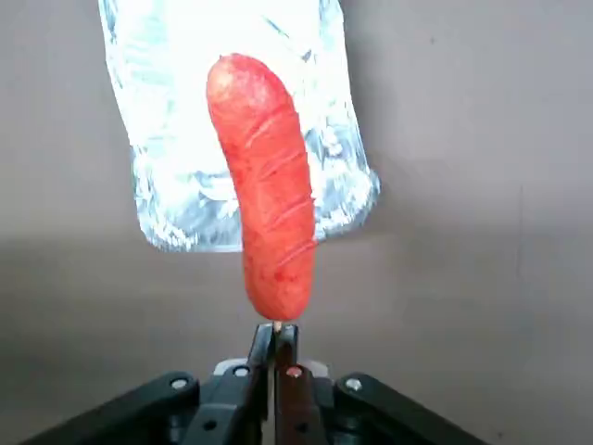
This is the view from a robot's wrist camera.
[request] Where in the image do you see the sausage, and how far from the camera (in cm)? Answer "null" if you can't see it.
[reply] (x=268, y=184), 11.2 cm
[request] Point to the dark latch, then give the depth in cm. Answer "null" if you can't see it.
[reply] null
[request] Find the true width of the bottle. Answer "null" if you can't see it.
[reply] null
